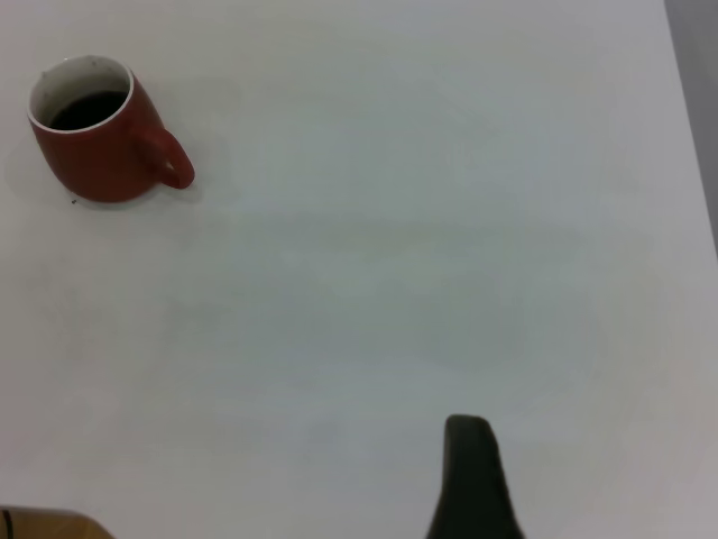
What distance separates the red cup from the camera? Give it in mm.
The z-distance from the camera to the red cup is 525 mm.
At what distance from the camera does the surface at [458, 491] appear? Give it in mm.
Measured from the camera, the surface at [458, 491] is 98 mm away.
